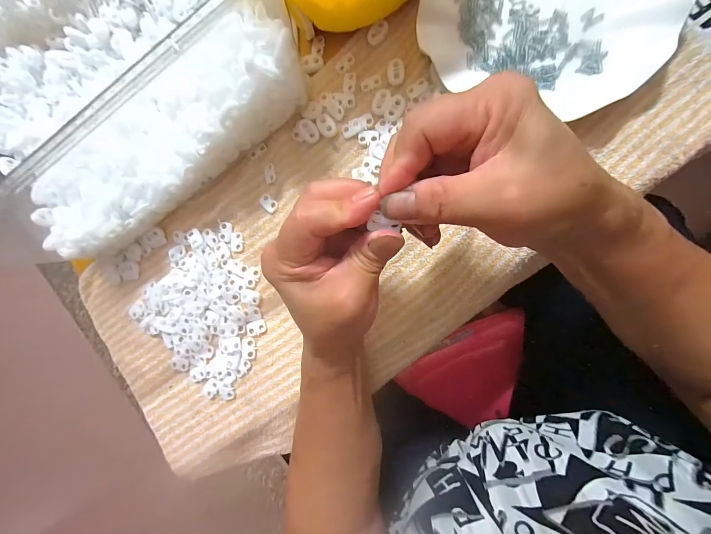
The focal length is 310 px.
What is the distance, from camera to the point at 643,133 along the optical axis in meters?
0.24

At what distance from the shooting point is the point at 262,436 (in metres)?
0.29

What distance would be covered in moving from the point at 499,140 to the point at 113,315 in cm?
37.8

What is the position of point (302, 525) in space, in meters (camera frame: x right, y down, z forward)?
(-0.043, 0.213, 0.255)

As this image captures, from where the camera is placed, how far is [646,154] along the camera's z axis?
0.783 feet

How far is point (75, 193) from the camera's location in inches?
10.87

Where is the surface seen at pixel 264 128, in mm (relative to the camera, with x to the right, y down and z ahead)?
(-80, -122, 271)

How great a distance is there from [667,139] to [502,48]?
0.478 ft

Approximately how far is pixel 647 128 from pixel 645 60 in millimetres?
48

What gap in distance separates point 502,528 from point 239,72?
350mm

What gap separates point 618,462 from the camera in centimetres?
20.4

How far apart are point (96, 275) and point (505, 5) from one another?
0.46m

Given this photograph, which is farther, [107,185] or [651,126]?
[107,185]

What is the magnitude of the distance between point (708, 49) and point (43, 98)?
1.884 ft

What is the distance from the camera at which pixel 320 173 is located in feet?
0.93

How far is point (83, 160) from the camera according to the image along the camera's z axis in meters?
0.28

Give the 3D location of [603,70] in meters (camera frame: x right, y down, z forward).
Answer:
(0.189, -0.149, 0.235)

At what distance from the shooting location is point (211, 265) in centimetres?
29.5

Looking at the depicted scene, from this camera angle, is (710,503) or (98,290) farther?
(98,290)

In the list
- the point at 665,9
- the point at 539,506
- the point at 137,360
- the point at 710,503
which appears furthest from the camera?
the point at 137,360

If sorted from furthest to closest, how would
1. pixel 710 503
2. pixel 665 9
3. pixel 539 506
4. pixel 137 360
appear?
pixel 137 360 > pixel 665 9 > pixel 539 506 > pixel 710 503

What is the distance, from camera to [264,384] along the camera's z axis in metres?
0.29
